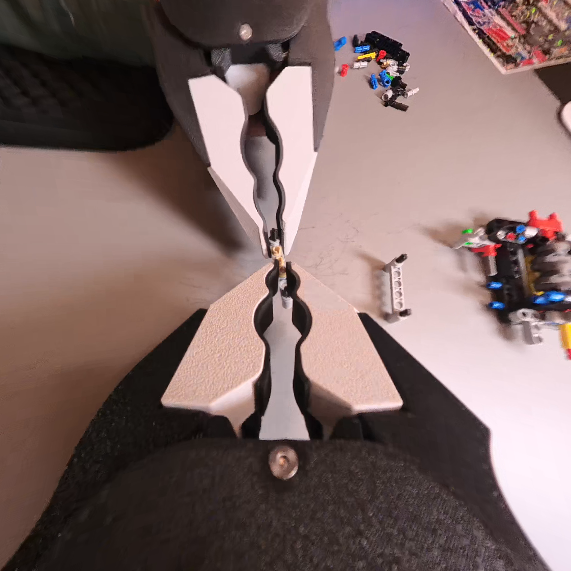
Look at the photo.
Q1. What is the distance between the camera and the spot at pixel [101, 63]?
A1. 0.226 m

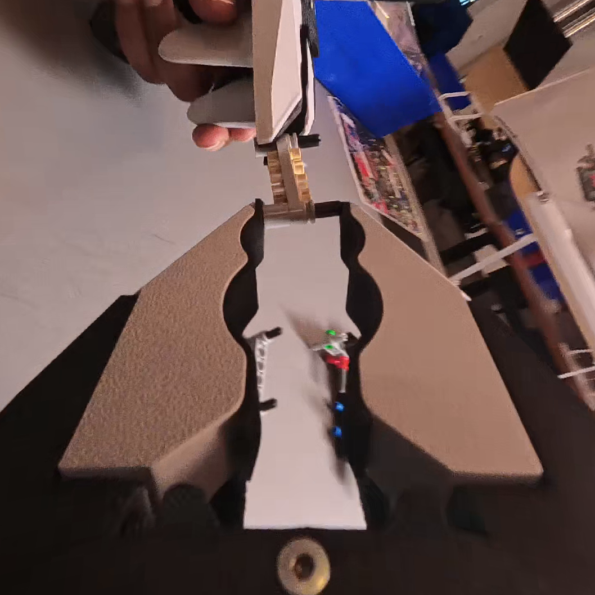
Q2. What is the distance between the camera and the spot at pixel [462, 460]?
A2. 0.067 m

